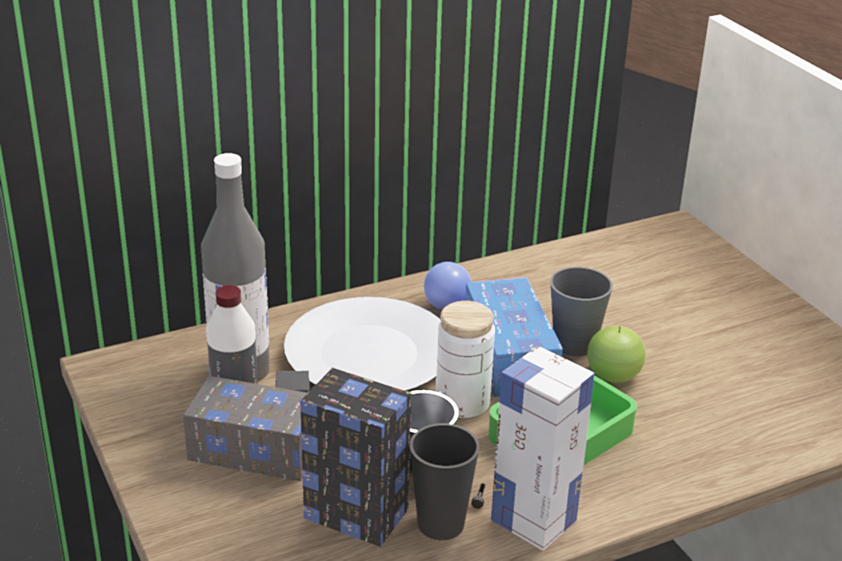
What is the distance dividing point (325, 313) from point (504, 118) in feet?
1.749

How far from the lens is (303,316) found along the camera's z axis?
1730mm

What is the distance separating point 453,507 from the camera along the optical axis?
1370mm

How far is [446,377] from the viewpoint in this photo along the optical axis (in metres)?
1.549

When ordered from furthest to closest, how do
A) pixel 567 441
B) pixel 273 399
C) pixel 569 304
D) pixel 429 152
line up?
pixel 429 152, pixel 569 304, pixel 273 399, pixel 567 441

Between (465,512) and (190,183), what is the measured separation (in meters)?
0.741

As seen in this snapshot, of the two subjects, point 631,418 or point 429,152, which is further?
point 429,152

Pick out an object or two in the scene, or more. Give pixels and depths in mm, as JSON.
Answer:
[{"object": "bottle", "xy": [231, 338], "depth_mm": 1510}, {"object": "box", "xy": [540, 446], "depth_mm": 1325}]

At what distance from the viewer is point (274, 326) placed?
5.704 ft

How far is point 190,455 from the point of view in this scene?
1495 mm

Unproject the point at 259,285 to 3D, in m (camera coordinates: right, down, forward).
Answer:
(-0.197, 0.006, 1.564)

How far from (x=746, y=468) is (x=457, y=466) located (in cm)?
39.2

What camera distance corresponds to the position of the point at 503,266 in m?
1.884

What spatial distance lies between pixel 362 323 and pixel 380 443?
0.444 m

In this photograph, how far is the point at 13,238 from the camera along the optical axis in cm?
180.6

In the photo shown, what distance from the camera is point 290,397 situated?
58.90 inches

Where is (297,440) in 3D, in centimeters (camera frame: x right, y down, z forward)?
(-13.8, 18.0, 144.2)

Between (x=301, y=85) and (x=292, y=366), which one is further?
(x=301, y=85)
